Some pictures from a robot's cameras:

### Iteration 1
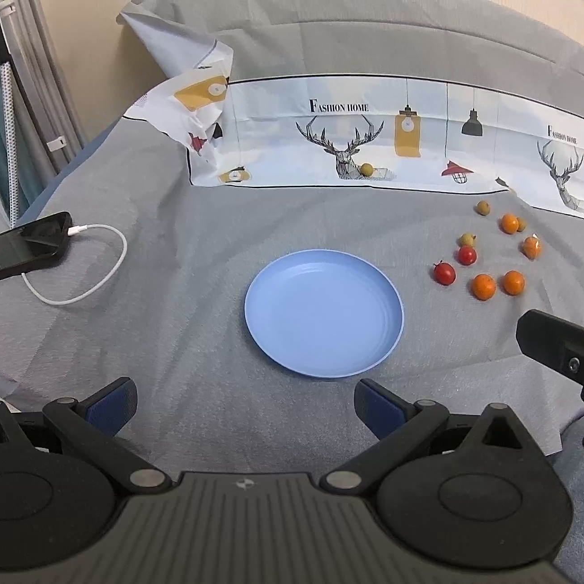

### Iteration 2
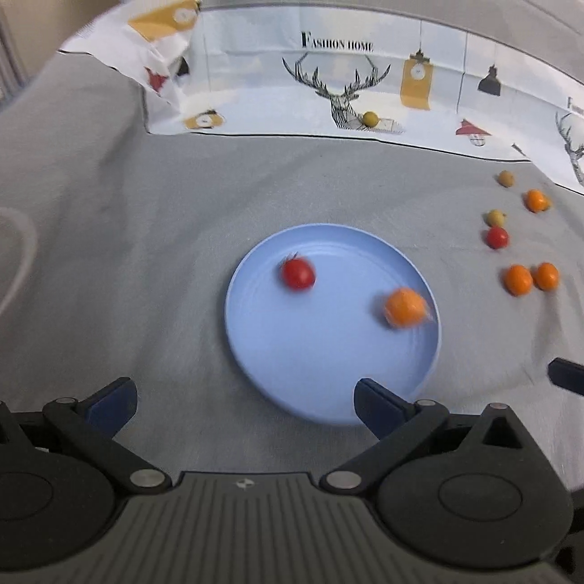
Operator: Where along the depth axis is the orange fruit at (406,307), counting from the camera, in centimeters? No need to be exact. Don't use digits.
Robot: Twenty-seven centimetres

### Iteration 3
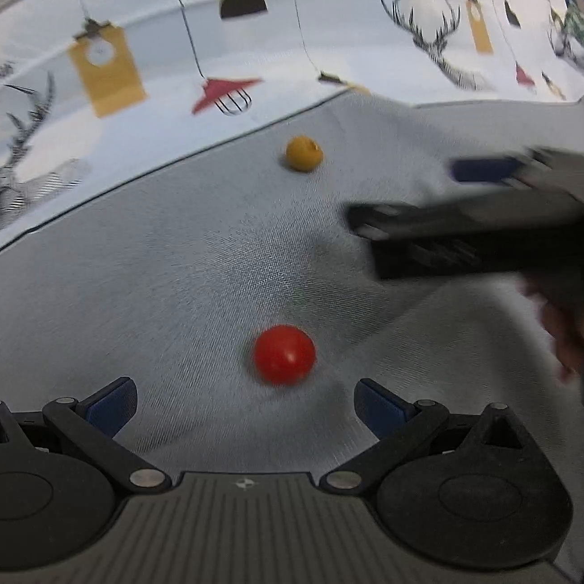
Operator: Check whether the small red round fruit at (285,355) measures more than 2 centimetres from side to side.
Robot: Yes
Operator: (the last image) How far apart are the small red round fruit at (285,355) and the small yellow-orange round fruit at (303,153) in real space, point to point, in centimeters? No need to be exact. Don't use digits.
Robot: Fifteen centimetres
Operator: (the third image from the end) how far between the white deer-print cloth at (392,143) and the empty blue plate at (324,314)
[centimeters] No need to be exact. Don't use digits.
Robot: Forty-eight centimetres
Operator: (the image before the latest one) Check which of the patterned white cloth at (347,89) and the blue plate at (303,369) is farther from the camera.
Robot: The patterned white cloth
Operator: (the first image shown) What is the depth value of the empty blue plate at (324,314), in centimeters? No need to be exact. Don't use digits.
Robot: Forty-one centimetres
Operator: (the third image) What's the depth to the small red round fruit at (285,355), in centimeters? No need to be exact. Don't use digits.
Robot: Fifteen centimetres
